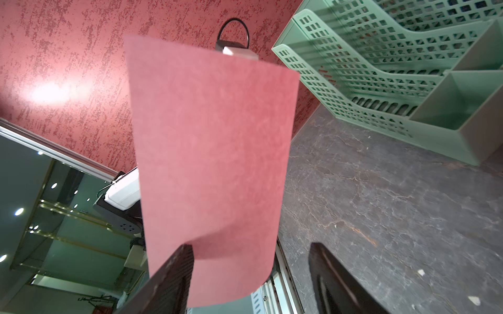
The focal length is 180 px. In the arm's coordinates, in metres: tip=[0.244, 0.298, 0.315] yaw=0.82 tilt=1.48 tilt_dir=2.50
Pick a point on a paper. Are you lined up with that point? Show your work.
Paper: pixel (213, 104)
Going straight down, the gripper lands: below the picture
Offset right in the picture ≈ 0.045 m
Offset up in the picture ≈ 0.022 m
Picture right, in the arm's axes = (cos(yaw), sin(yaw)) = (cos(0.82), sin(0.82)) = (0.682, 0.731)
Picture up, in the arm's axes = (-sin(yaw), cos(yaw)) = (-0.731, 0.682)
Move = offset right * picture right + offset up * picture up = 0.045 * (0.682, 0.731) + 0.022 * (-0.731, 0.682) = (0.015, 0.048) m
Target = tip + move = (0.244, 0.298) + (0.015, 0.048) = (0.259, 0.346) m
Length of the move = sqrt(0.015^2 + 0.048^2) = 0.050 m
Lined up (within 0.02 m)? 0.050 >= 0.02, so no
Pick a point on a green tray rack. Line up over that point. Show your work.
Green tray rack: pixel (449, 122)
Going straight down, the gripper lands: below the picture
Offset right in the picture ≈ 0.184 m
Offset up in the picture ≈ 0.218 m
Picture right, in the arm's axes = (cos(yaw), sin(yaw)) = (cos(0.82), sin(0.82)) = (0.682, 0.731)
Picture up, in the arm's axes = (-sin(yaw), cos(yaw)) = (-0.731, 0.682)
Move = offset right * picture right + offset up * picture up = 0.184 * (0.682, 0.731) + 0.218 * (-0.731, 0.682) = (-0.034, 0.283) m
Target = tip + move = (0.244, 0.298) + (-0.034, 0.283) = (0.210, 0.581) m
Length of the move = sqrt((-0.034)^2 + 0.283^2) = 0.285 m
Lined up already (within 0.02 m)? 0.285 >= 0.02, so no
